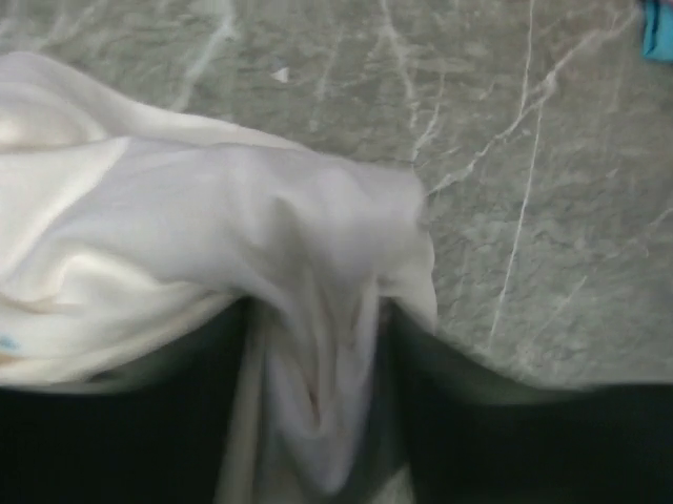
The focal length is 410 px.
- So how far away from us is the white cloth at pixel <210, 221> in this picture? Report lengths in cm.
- Looks like 18.6 cm.
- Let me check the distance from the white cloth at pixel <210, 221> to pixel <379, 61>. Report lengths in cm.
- Somewhere around 17.5 cm.
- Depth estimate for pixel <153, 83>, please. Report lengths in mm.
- Depth: 229 mm.
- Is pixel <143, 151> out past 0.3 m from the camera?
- no
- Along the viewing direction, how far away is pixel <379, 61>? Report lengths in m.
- Depth: 0.282 m.
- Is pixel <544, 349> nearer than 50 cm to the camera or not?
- yes
